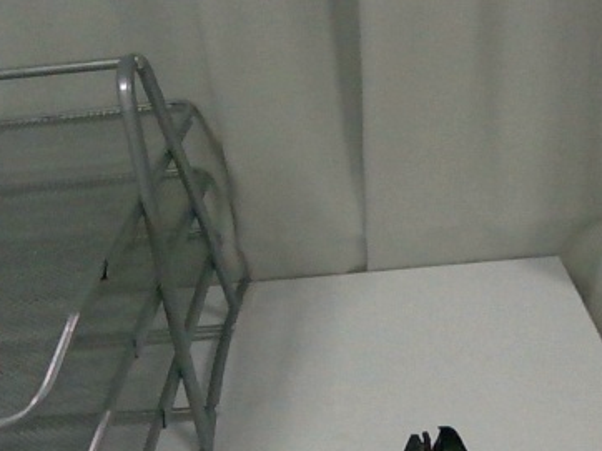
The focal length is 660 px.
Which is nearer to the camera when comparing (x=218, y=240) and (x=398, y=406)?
(x=398, y=406)

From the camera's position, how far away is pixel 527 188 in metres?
0.61

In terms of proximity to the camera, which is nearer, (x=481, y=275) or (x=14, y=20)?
(x=14, y=20)

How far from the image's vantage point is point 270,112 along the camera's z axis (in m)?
0.57

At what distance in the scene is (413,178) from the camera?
23.94 inches

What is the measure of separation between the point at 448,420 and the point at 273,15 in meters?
0.34

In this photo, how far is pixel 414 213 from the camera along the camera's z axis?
0.63 metres

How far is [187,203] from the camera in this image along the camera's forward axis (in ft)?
1.78

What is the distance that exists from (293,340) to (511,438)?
0.21m

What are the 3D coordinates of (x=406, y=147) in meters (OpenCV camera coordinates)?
(0.094, -0.068, 0.592)

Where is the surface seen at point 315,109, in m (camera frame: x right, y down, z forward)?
(0.013, -0.097, 0.575)

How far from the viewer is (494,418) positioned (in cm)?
49.0

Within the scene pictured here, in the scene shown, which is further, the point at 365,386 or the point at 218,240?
the point at 218,240

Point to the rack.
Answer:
(203,391)

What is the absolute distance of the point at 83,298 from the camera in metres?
0.35

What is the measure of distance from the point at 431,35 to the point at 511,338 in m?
0.27

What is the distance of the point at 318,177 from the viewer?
60.9cm

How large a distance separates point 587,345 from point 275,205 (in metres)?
0.30
